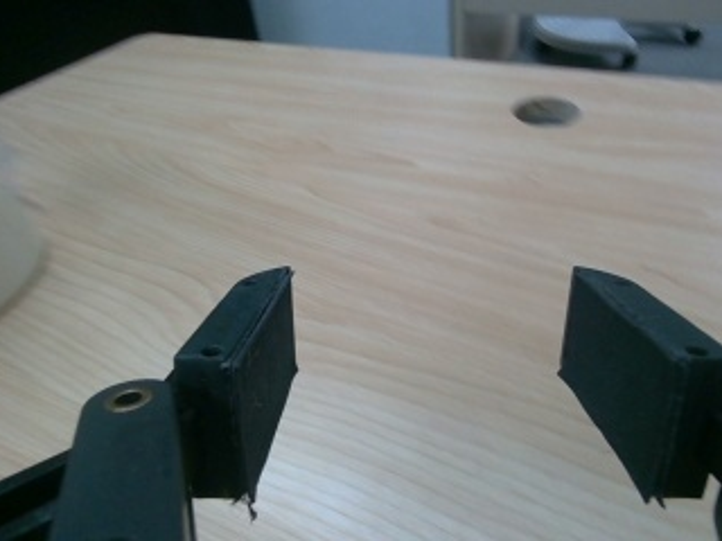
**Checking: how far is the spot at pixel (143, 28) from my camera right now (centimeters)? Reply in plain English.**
The spot at pixel (143, 28) appears at a camera distance of 133.4 cm.

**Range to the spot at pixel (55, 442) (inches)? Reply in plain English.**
The spot at pixel (55, 442) appears at a camera distance of 8.4 in.

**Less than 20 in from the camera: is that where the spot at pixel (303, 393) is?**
yep

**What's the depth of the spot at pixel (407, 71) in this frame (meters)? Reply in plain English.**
The camera sees the spot at pixel (407, 71) at a depth of 0.458 m.

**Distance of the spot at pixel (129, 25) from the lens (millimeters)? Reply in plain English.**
From where the picture was taken, the spot at pixel (129, 25) is about 1306 mm away.

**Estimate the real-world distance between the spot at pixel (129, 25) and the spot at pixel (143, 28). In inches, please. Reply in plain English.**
The distance from the spot at pixel (129, 25) to the spot at pixel (143, 28) is 1.4 in.

